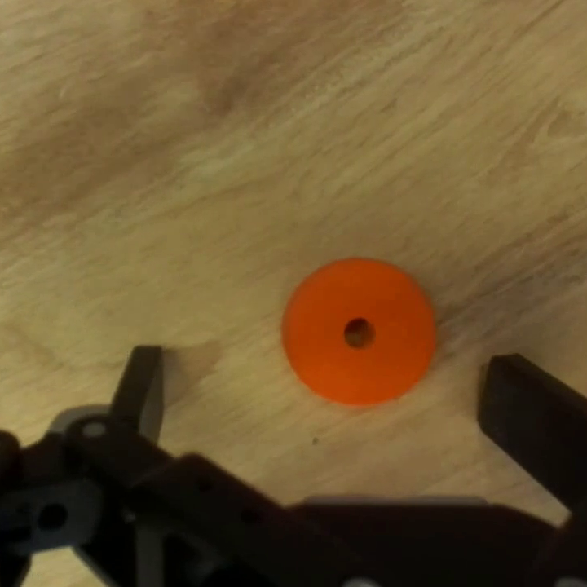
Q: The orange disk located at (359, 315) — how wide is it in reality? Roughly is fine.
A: ~4 centimeters.
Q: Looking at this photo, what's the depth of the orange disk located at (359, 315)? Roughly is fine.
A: ~15 centimeters.
